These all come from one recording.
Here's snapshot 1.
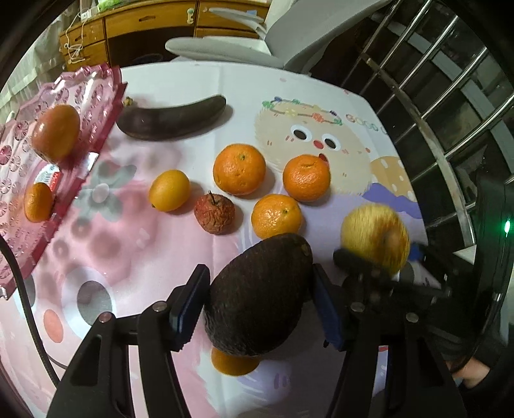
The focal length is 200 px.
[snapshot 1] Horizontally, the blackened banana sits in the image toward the left.
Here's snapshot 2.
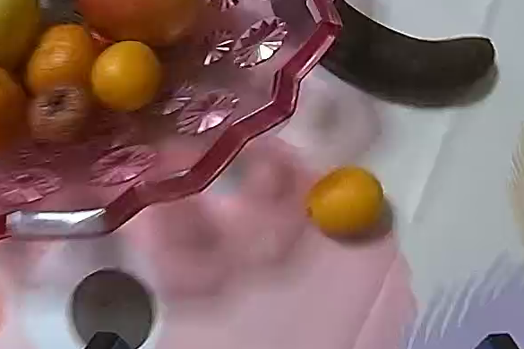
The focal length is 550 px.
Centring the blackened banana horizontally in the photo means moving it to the left.
